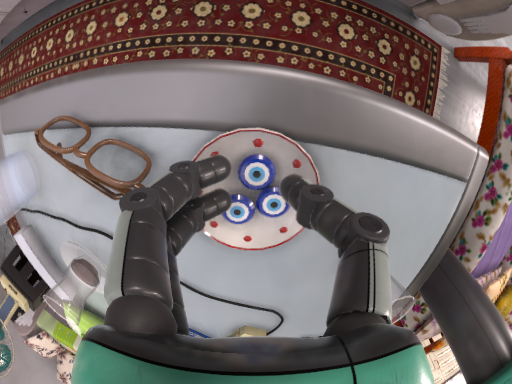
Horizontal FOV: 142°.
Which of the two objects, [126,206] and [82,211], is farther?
[82,211]

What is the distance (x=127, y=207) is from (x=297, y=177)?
0.091 metres

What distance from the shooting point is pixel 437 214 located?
7.19 inches

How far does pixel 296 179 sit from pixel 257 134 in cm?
4.1

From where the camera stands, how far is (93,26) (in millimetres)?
420

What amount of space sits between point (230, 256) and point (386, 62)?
2.558ft

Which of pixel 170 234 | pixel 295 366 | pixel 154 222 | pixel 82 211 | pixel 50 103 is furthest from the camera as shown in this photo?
pixel 82 211

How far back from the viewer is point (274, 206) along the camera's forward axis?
0.159 metres

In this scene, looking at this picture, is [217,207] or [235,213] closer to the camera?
[217,207]

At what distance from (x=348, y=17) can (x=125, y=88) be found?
0.723 m

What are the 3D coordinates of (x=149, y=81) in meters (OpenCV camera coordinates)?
(-0.079, -0.082, 0.124)

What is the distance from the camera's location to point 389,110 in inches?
5.28

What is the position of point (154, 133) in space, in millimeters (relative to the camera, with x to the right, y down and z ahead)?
(-79, -45, 142)

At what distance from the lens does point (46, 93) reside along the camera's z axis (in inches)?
4.44

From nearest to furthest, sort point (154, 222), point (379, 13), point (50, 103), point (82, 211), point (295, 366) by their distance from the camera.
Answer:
point (295, 366)
point (154, 222)
point (50, 103)
point (82, 211)
point (379, 13)

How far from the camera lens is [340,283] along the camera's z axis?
61mm

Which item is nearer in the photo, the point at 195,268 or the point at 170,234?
the point at 170,234

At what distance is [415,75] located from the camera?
529mm

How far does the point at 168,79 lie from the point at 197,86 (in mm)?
23

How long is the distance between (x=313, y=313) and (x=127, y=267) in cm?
28.7

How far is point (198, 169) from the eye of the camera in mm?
102

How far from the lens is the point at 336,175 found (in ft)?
0.525

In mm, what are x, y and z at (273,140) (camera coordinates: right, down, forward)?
(12, -35, 136)
